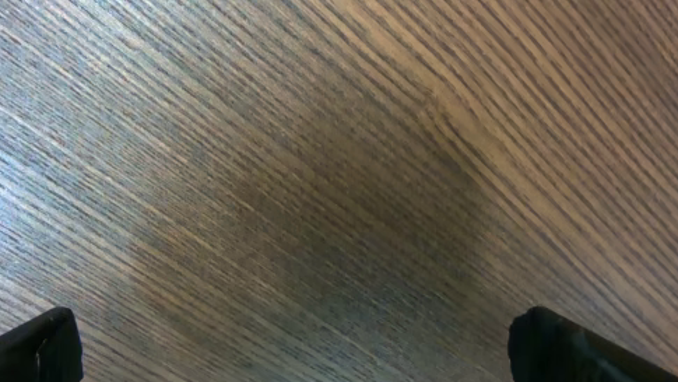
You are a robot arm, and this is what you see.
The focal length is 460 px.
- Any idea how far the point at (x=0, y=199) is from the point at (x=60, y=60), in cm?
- 4 centimeters
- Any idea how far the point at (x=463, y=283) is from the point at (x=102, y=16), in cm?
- 11 centimeters
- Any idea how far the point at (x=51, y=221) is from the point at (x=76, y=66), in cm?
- 4 centimeters
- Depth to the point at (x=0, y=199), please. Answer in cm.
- 10 centimeters
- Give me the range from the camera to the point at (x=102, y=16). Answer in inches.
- 4 inches
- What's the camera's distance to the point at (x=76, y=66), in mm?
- 99 millimeters
